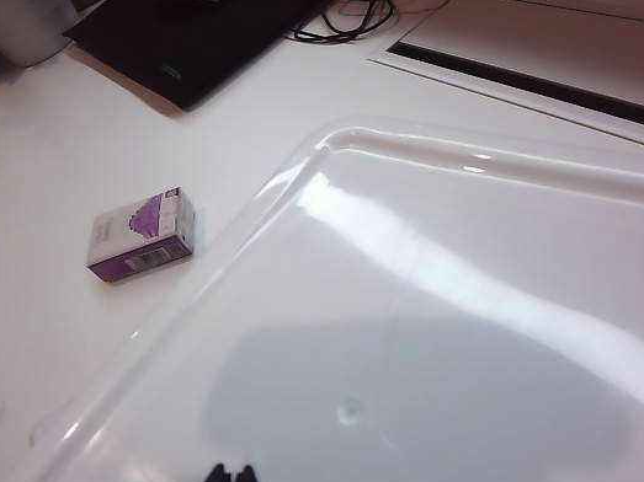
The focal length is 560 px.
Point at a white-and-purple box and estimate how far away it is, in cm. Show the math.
Location: (145, 235)
Edges: (89, 254), (193, 217)
Size in pixels = sqrt((193 - 89)**2 + (254 - 217)**2) = 110 px
Physical size ~ 8.0 cm
Depth = focal length * physical size / size in pixels = 560 * 8.0 / 110 = 40.7 cm
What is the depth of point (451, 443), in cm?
26.3
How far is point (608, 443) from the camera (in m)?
0.240
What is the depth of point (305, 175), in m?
0.422
